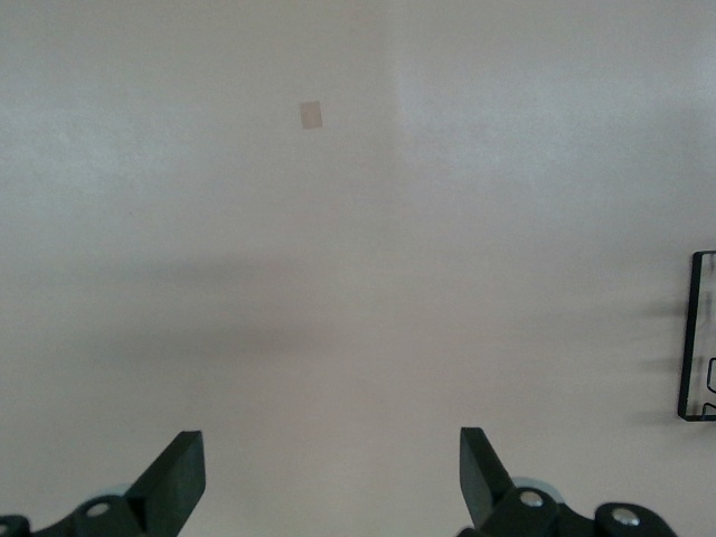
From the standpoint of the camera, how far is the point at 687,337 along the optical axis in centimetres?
55.9

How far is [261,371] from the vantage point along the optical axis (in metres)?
0.572

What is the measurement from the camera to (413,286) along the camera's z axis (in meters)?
0.550

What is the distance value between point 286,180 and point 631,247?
43.7cm

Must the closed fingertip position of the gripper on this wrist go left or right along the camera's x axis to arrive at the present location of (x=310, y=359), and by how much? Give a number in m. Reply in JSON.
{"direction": "left", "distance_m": 0.057}

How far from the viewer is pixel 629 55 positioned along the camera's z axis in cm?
49.8

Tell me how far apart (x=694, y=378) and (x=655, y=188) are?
0.260 m

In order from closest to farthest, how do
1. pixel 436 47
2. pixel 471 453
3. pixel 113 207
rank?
1. pixel 471 453
2. pixel 436 47
3. pixel 113 207

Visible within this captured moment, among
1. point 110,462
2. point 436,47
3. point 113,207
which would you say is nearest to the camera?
point 436,47

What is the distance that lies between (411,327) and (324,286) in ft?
0.401

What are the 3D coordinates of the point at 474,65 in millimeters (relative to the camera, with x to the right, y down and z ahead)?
(132, -242, 501)

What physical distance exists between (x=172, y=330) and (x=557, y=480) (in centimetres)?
56.3

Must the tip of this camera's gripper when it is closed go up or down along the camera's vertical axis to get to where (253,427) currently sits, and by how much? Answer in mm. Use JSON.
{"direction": "down", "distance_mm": 148}

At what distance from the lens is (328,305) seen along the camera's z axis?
55.5 cm

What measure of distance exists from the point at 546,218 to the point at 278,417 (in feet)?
1.422

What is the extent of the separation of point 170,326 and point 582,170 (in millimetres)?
552

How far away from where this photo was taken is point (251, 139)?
1.697ft

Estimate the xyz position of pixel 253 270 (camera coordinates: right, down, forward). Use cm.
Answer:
(-13.6, -0.4, 54.7)

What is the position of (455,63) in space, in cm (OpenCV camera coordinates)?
(11.0, -24.4, 50.0)

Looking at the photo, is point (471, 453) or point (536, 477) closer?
point (471, 453)

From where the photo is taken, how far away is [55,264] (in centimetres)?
54.7

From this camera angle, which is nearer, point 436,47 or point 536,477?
point 436,47

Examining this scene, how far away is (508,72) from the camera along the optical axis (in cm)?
50.2

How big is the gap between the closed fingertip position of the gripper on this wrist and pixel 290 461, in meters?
0.483

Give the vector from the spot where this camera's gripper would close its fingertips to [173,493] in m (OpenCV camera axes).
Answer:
(-0.045, 0.003, -0.038)

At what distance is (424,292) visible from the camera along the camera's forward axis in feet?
1.808

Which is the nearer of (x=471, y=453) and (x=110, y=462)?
(x=471, y=453)
